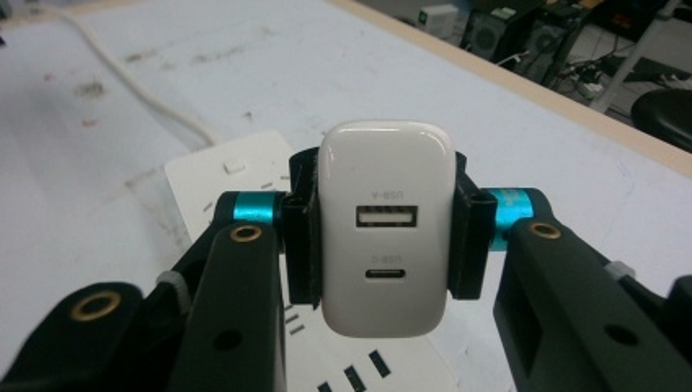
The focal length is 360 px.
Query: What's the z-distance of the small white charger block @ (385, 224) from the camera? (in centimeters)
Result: 8.9cm
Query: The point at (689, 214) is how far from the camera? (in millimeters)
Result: 287mm
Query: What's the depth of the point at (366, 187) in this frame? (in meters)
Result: 0.088m
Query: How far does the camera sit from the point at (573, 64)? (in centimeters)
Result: 170.1cm
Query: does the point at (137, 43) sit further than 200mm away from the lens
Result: yes
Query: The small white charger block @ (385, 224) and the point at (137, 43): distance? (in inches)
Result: 17.6in
